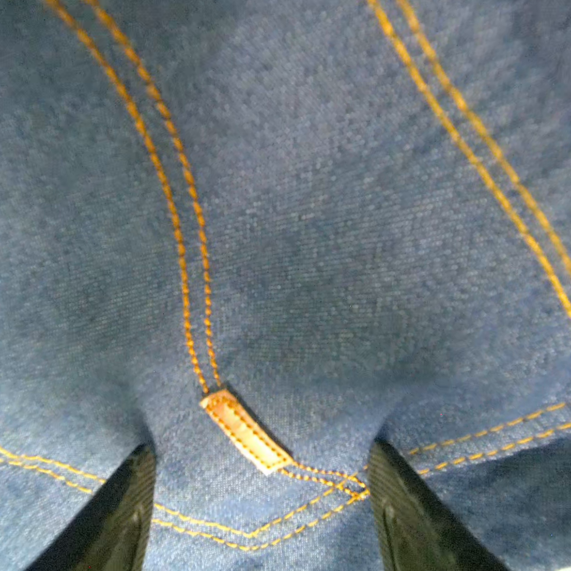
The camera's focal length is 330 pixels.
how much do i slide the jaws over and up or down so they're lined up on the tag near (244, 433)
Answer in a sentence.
Go 0.1 inches left and 0.4 inches up.
